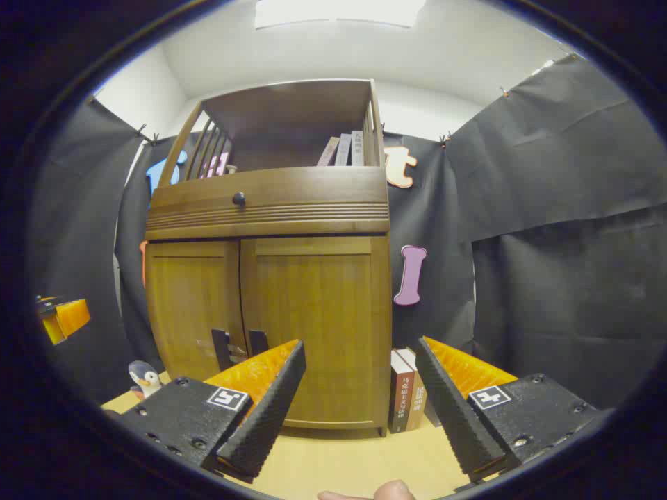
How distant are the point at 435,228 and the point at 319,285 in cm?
95.0

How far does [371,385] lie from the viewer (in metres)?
0.38

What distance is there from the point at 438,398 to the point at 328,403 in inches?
16.44

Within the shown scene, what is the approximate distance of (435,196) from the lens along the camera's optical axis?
114.3 cm

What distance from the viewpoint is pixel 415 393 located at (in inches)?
16.10

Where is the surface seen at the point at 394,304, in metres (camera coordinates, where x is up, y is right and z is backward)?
(-0.312, 0.301, -1.059)

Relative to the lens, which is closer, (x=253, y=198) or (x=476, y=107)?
(x=253, y=198)

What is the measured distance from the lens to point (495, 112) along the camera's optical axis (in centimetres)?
65.0

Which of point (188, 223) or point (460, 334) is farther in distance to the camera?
point (460, 334)

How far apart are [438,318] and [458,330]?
15.7cm

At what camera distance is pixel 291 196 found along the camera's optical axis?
1.364 ft

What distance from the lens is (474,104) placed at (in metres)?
1.33

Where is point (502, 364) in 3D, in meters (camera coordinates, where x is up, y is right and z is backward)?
(-0.594, 0.745, -0.658)

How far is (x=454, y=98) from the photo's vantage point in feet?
4.39

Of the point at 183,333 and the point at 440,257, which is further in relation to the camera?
the point at 440,257

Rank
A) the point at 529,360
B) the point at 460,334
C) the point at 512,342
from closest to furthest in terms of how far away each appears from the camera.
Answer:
the point at 529,360
the point at 512,342
the point at 460,334

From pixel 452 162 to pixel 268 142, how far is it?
1.06m

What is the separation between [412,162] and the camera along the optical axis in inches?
45.55

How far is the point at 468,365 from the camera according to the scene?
89 millimetres

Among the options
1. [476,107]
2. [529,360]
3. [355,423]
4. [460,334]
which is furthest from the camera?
[476,107]

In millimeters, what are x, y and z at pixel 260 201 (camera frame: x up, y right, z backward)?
(107, -144, -415)

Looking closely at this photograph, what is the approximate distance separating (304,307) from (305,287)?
0.04m

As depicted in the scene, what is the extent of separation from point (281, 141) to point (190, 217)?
2.185ft
